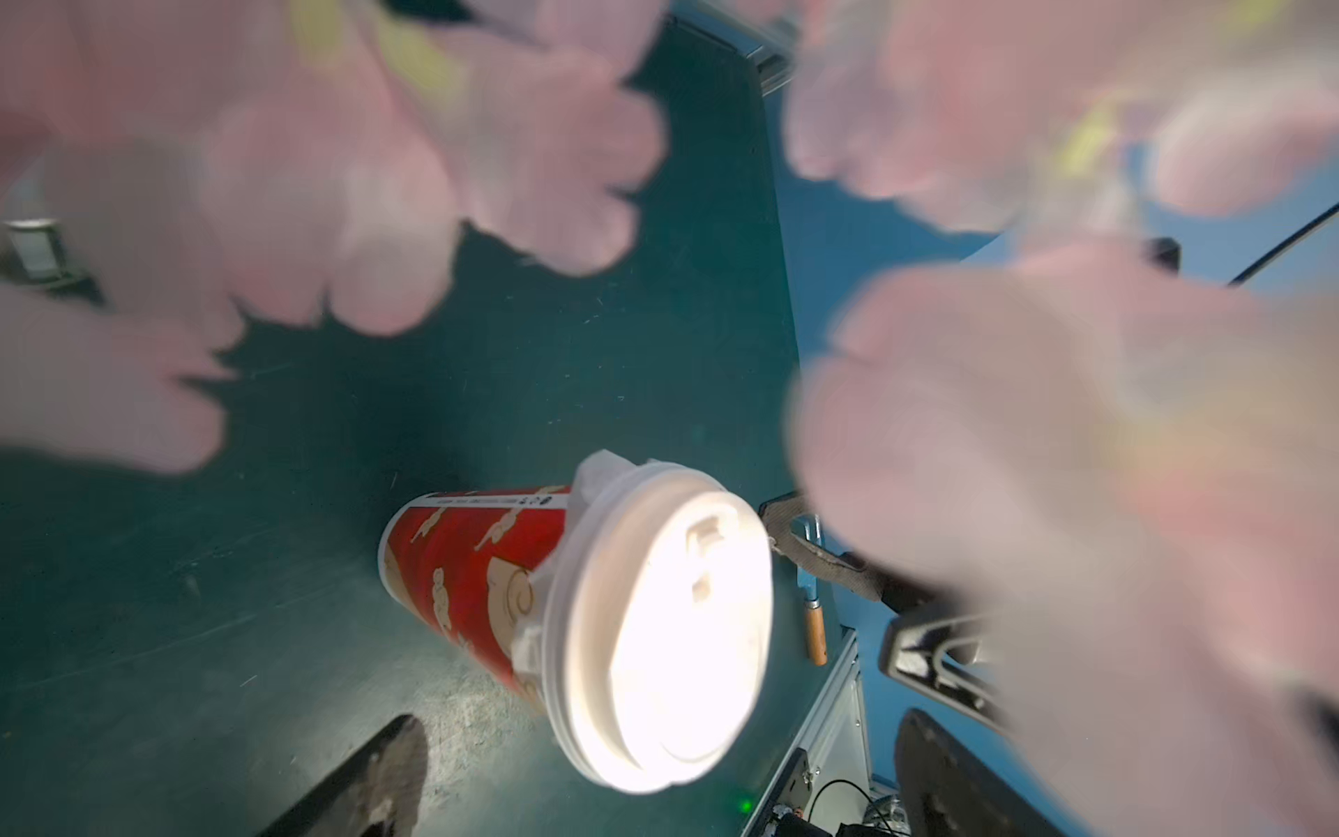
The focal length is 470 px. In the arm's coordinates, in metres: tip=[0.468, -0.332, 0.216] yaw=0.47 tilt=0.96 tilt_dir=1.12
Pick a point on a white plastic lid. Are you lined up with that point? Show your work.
White plastic lid: pixel (657, 585)
Going straight down, the gripper lands at: (570, 663)
Gap right in the picture ~ 0.022 m
Gap up in the picture ~ 0.015 m
Picture right, in the arm's axes = (cos(yaw), sin(yaw)) = (cos(0.47), sin(0.47)) = (0.892, 0.453)
Picture up, in the arm's axes = (-sin(yaw), cos(yaw)) = (-0.453, 0.892)
Move = gap right * picture right + gap up * picture up = 0.022 * (0.892, 0.453) + 0.015 * (-0.453, 0.892) = (0.013, 0.023) m
New position = tip + move = (0.468, -0.332) + (0.013, 0.023) = (0.481, -0.309) m
Length of the move = sqrt(0.013**2 + 0.023**2) = 0.026 m
Lined up (within 0.02 m)? 0.026 >= 0.02, so no
